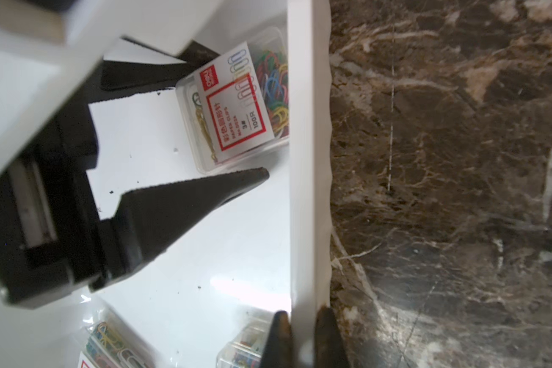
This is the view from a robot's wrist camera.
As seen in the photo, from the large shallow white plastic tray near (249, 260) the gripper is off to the right.
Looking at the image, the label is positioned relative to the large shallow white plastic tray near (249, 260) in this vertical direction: up.
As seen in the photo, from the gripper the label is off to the left.
